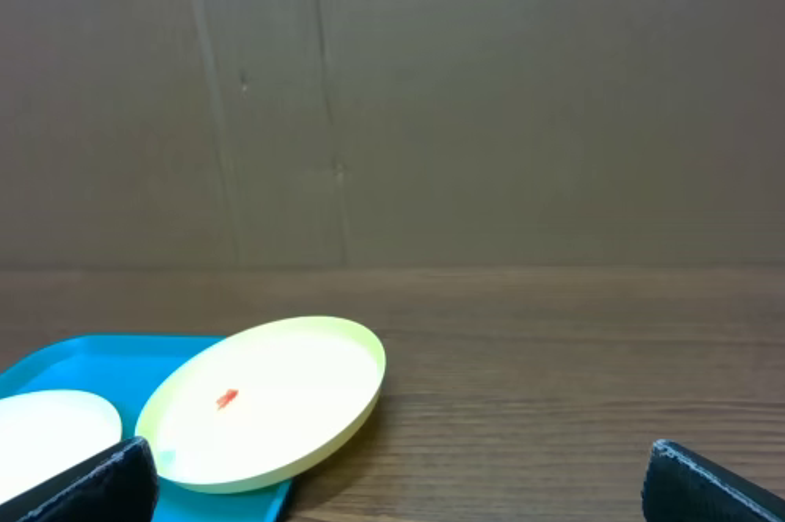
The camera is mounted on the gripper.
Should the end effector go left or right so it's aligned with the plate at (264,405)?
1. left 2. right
1. left
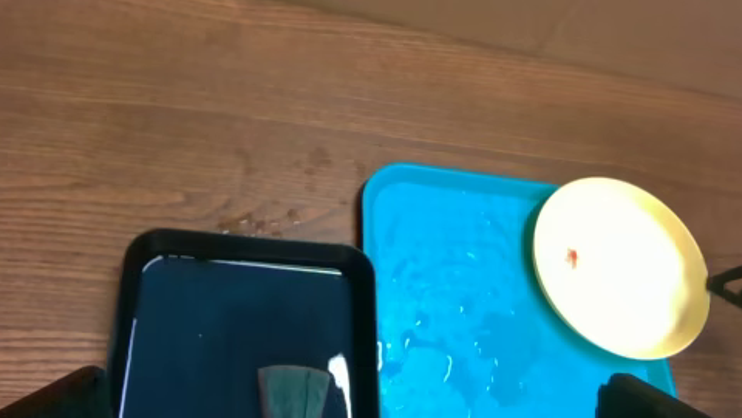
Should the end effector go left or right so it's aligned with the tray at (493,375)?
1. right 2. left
1. right
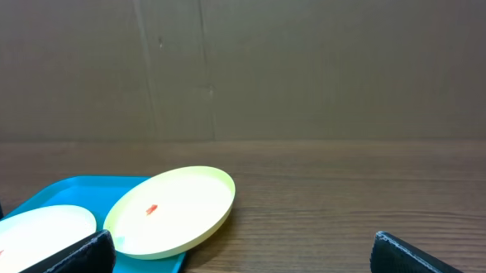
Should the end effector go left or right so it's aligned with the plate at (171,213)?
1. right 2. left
2. left
